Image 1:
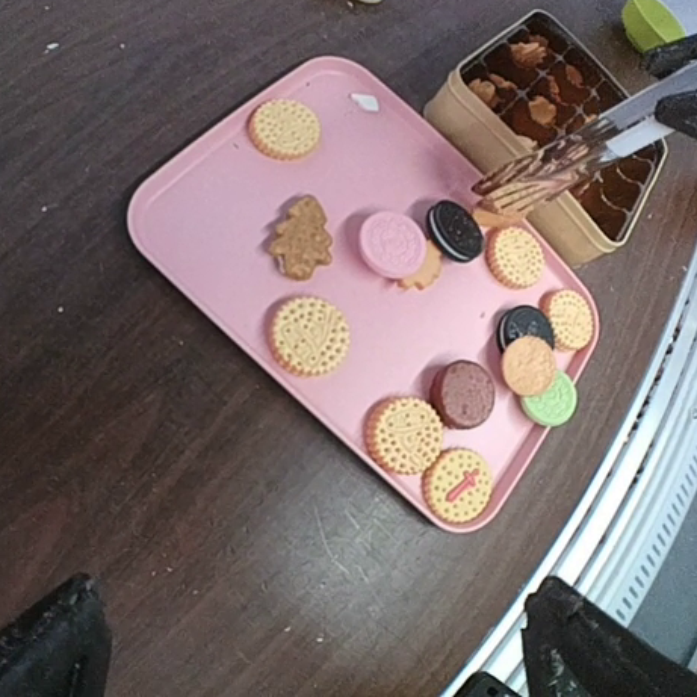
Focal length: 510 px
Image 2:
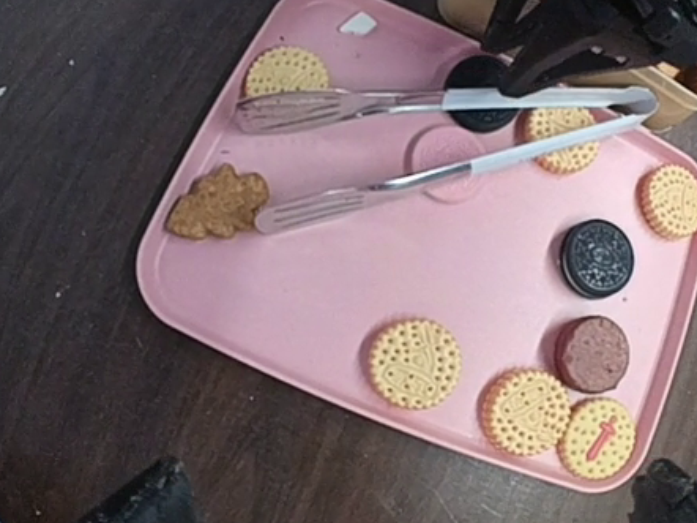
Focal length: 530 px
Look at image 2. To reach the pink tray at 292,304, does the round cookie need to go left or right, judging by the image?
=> left
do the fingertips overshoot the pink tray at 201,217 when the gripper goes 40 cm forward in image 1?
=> yes
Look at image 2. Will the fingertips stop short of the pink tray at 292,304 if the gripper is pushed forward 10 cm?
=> yes
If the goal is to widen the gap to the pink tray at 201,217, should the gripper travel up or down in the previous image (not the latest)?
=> down
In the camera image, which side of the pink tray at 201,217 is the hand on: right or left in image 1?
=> right
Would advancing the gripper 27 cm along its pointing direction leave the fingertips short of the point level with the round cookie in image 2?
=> no
